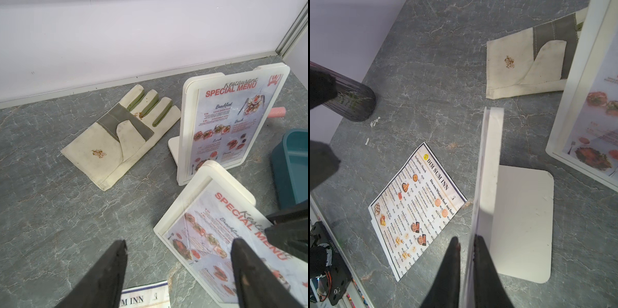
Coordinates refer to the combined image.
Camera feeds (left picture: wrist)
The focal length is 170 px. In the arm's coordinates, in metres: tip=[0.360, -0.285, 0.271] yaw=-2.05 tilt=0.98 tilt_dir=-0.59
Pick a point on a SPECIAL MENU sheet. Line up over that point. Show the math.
SPECIAL MENU sheet: at (214, 231)
Going straight down, the gripper lands at: (153, 252)
Gap right in the image ≈ 0.057 m
Gap up in the image ≈ 0.017 m
Image right, in the arm's axes = (cos(yaw), sin(yaw)) = (cos(-2.05), sin(-2.05)) = (-0.461, -0.887)
Image up, in the arm's axes = (-sin(yaw), cos(yaw)) = (0.887, -0.461)
Move = gap right × image right + gap up × image up = 0.057 × (-0.461, -0.887) + 0.017 × (0.887, -0.461) = (-0.011, -0.058) m
New position = tip + move = (0.360, -0.285) + (-0.011, -0.058) = (0.349, -0.343) m
Length of the move = √((-0.011)² + (-0.058)²) = 0.059 m
Lined up to begin with (within 0.02 m)? 0.059 ≥ 0.02, so no
